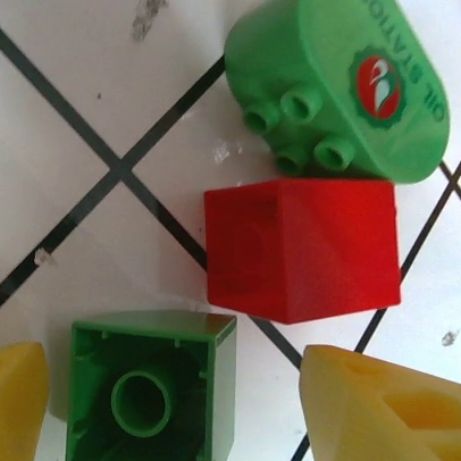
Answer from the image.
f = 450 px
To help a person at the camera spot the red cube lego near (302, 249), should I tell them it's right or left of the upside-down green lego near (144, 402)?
right

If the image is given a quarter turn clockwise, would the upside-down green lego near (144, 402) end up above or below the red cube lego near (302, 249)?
above

